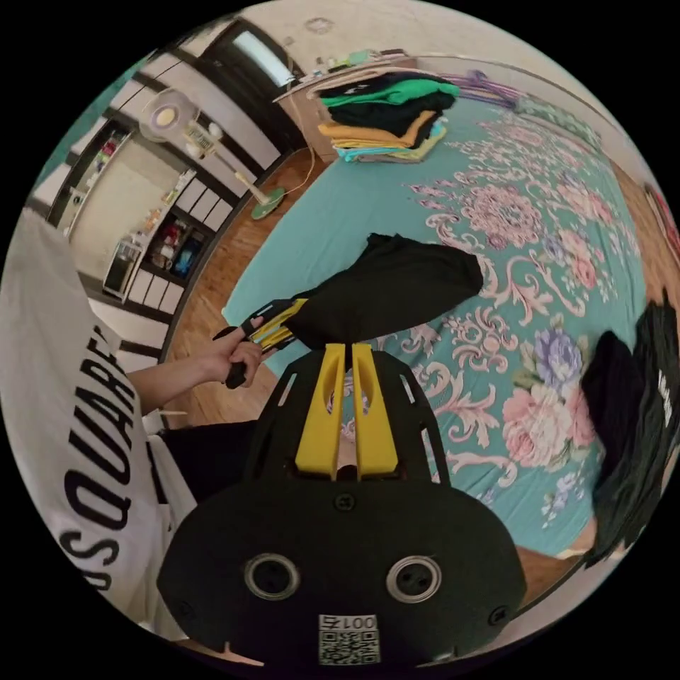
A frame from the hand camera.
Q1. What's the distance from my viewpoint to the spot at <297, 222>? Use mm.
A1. 649

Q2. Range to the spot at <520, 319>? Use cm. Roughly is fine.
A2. 31

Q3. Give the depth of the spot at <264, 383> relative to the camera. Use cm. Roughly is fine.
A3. 141

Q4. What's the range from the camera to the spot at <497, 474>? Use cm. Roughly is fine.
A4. 26

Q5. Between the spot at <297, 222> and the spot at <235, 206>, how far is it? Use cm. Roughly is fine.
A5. 236

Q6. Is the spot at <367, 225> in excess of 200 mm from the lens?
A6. yes

